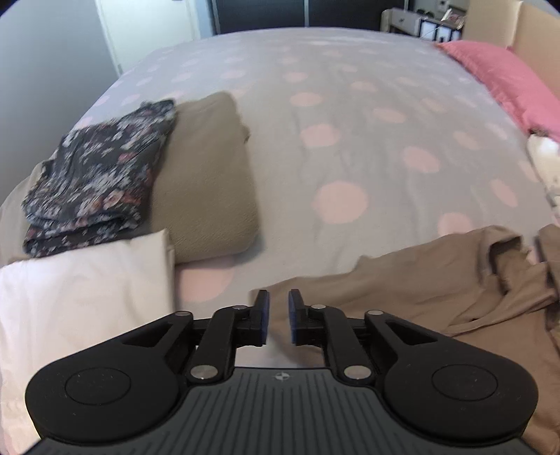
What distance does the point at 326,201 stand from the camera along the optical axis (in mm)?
339

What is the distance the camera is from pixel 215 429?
1.59 inches

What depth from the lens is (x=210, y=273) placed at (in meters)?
0.28

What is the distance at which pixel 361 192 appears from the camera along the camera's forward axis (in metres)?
0.35

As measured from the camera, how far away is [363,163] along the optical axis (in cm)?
38.3

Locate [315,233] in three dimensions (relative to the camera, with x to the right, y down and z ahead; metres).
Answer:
(0.040, 0.000, 0.309)

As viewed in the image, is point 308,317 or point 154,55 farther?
point 154,55

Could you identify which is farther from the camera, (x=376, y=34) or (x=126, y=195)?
(x=376, y=34)

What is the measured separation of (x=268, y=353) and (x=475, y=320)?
21.8 cm

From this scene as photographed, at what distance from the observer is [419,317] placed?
0.21 m

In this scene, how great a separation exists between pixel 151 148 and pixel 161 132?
40 millimetres

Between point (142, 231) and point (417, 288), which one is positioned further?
point (142, 231)

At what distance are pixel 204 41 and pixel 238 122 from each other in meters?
1.10

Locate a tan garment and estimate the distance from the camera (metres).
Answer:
(413,297), 0.219 metres

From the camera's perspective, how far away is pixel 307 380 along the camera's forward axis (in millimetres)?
57

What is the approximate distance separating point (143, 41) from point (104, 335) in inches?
104.43

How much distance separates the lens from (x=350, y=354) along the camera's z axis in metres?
0.07

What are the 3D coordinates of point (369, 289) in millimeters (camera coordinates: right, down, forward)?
(80, 52, 226)
